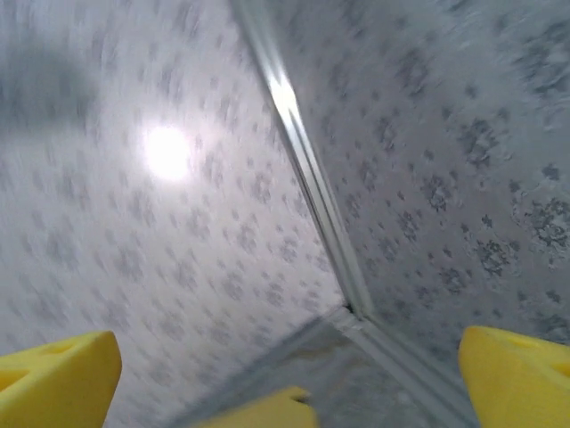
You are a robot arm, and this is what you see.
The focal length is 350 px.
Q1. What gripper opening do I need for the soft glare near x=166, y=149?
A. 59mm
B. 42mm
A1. A. 59mm

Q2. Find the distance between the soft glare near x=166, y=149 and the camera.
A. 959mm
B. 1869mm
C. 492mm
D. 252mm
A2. C. 492mm

